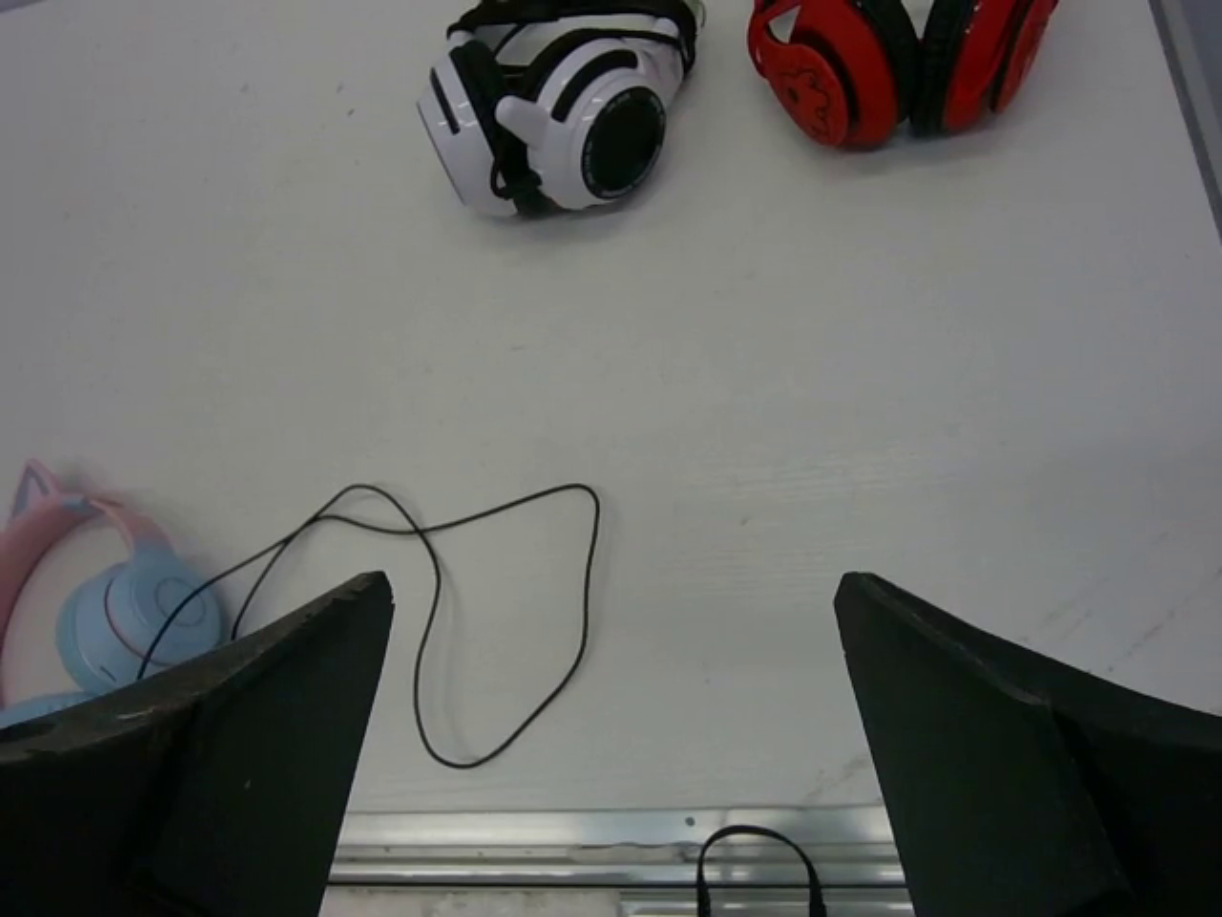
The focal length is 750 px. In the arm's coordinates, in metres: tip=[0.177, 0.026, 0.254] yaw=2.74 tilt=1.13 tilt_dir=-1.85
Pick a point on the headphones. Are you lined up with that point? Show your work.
Headphones: at (854, 71)
Spot straight below the gripper: (740, 639)
Offset right in the image ≈ 0.081 m
Offset up in the image ≈ 0.284 m
Image right, in the arm's axes = (cos(yaw), sin(yaw)) = (cos(2.74), sin(2.74)) = (-0.920, 0.391)
Image up, in the arm's axes = (-sin(yaw), cos(yaw)) = (-0.391, -0.920)
Move = offset right × image right + offset up × image up = 0.081 × (-0.920, 0.391) + 0.284 × (-0.391, -0.920) = (-0.186, -0.230) m
Goal = tip + move = (0.177, 0.026) + (-0.186, -0.230) = (-0.009, -0.204) m
Length of the move = √((-0.186)² + (-0.230)²) = 0.296 m
Lined up (within 0.02 m)? 0.296 ≥ 0.02, so no
